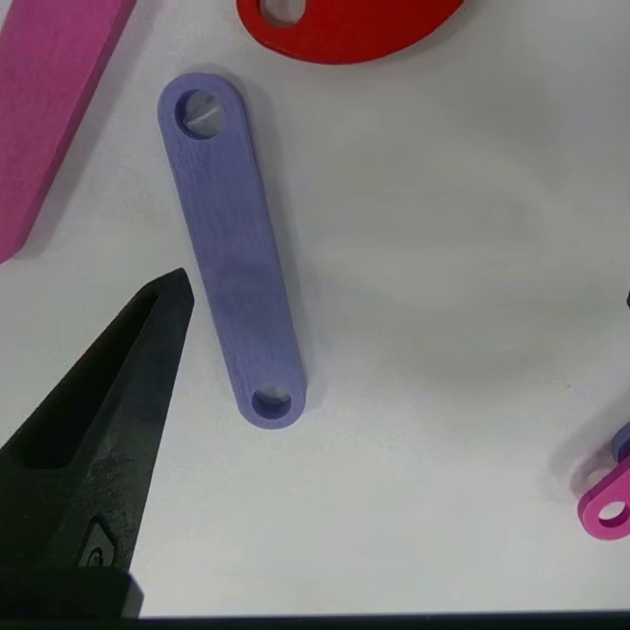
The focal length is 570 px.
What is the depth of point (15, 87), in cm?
11.5
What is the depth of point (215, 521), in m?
0.166
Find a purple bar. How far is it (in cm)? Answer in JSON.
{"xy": [231, 255], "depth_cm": 13.1}
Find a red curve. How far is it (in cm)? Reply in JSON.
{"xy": [344, 27], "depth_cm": 11.6}
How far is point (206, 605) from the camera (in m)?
0.177
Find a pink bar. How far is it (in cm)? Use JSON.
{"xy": [27, 123], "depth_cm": 11.7}
